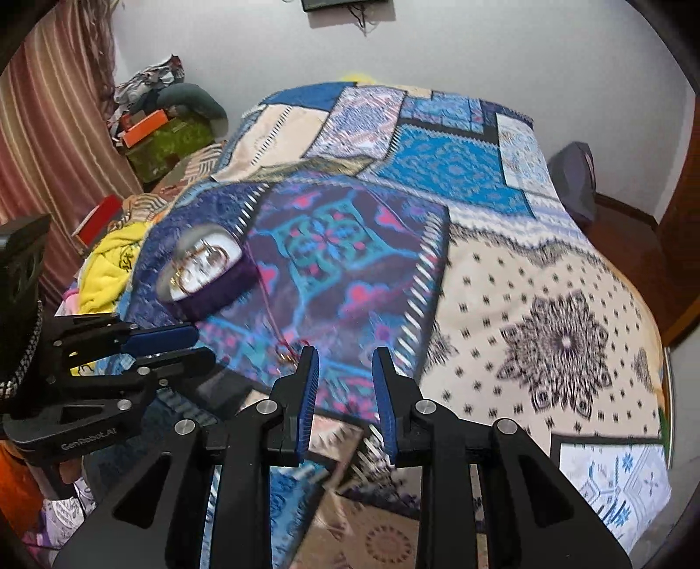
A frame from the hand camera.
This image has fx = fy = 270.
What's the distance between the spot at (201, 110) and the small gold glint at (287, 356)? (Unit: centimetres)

It comes to 172.9 cm.

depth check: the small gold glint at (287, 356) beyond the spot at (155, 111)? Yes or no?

No.

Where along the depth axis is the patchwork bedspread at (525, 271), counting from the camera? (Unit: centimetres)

Somewhere near 19.7 cm.

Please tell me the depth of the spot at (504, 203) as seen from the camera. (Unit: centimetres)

I'd say 35.1 cm.

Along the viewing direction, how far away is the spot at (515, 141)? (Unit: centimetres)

44.2 cm from the camera.

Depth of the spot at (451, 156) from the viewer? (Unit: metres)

I'd say 0.449 m.

